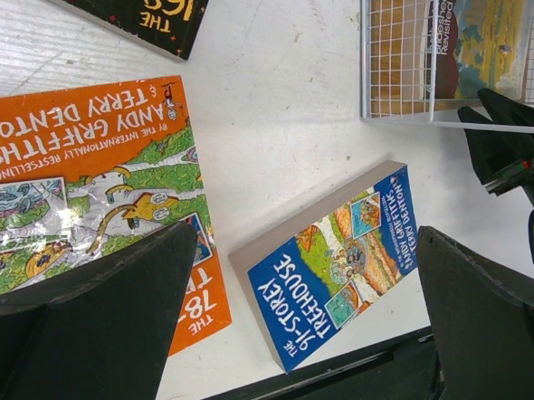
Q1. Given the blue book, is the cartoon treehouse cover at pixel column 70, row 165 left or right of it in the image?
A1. left

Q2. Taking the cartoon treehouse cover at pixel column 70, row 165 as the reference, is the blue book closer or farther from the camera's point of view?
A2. farther

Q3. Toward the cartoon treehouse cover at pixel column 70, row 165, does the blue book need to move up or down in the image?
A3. up

